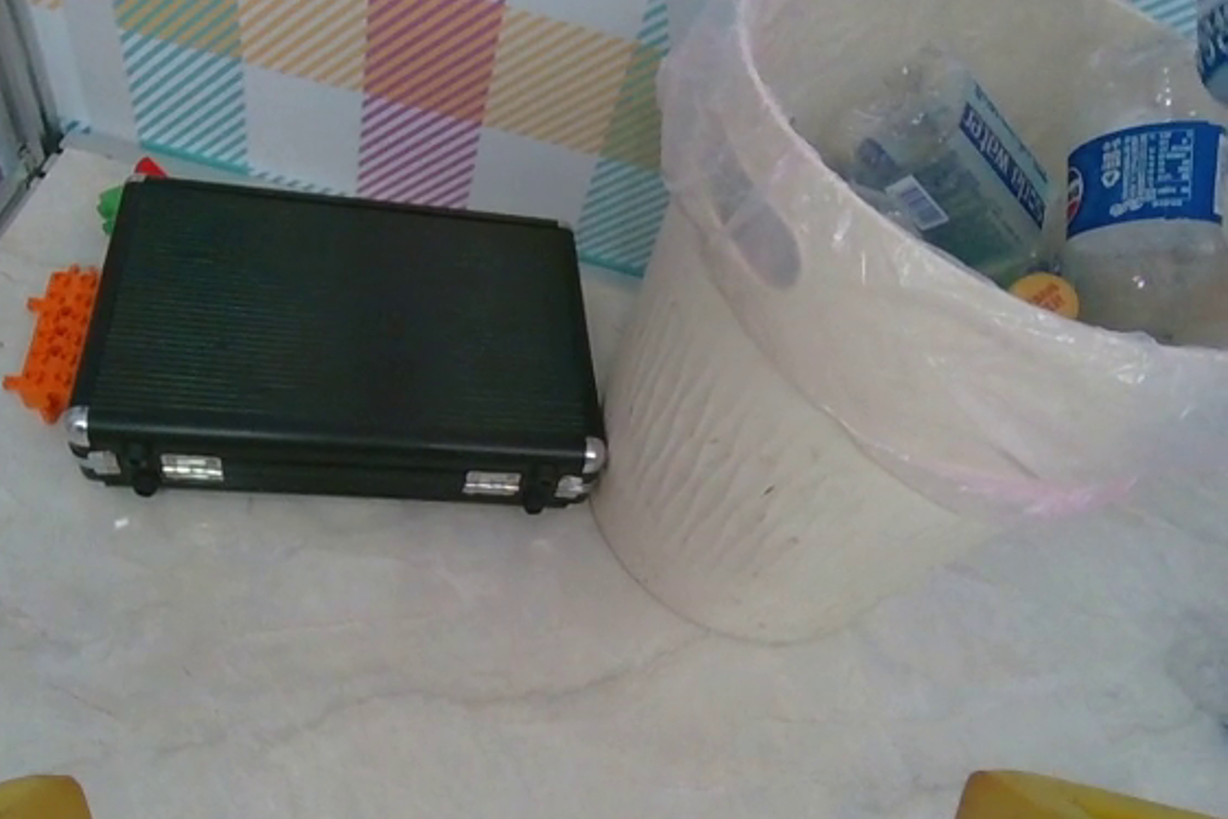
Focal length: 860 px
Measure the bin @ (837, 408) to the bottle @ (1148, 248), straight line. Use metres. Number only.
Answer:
0.169
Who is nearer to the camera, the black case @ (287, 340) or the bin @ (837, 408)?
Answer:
bin
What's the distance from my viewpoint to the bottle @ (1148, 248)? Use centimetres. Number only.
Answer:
36.9
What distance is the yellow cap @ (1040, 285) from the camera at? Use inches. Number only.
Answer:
14.4
